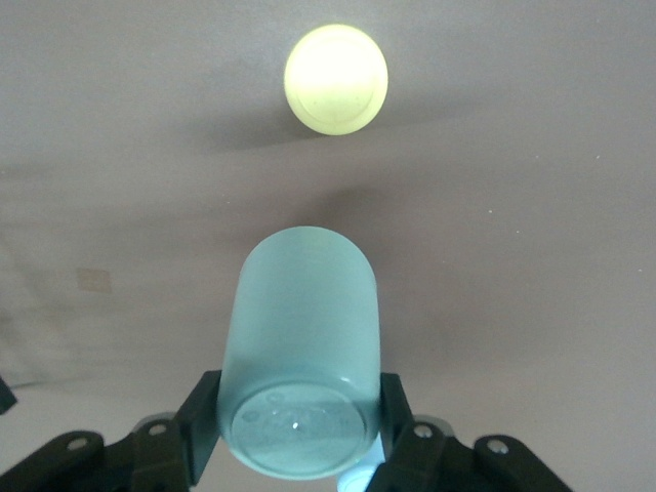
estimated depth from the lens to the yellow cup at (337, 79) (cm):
21.0
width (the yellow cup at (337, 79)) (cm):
5.7
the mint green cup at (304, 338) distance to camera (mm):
132
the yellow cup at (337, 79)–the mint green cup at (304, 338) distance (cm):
14.3
